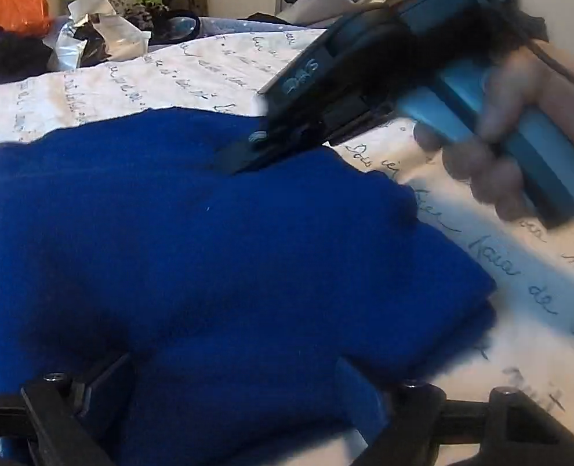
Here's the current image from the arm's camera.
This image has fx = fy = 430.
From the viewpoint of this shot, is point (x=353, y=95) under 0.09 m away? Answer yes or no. no
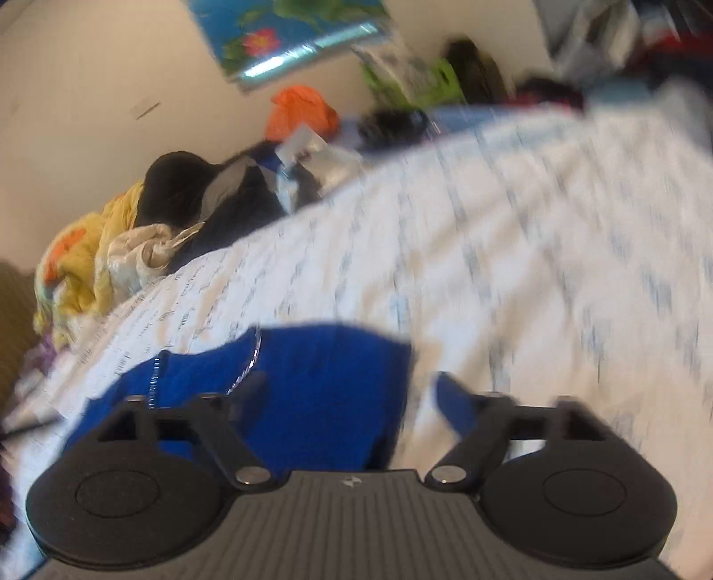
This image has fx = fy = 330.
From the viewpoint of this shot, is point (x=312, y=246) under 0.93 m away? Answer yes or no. yes
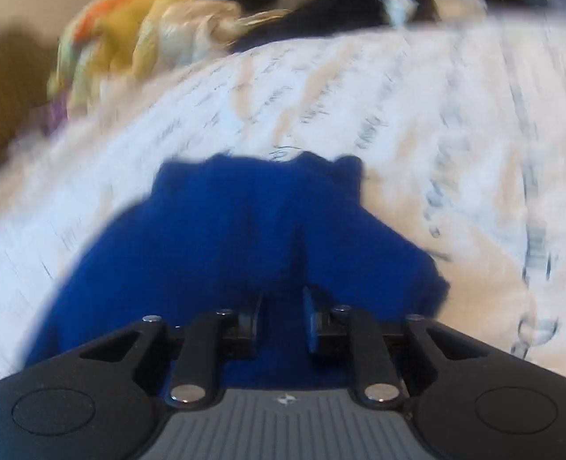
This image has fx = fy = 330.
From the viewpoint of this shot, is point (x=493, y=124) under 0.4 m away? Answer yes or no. yes
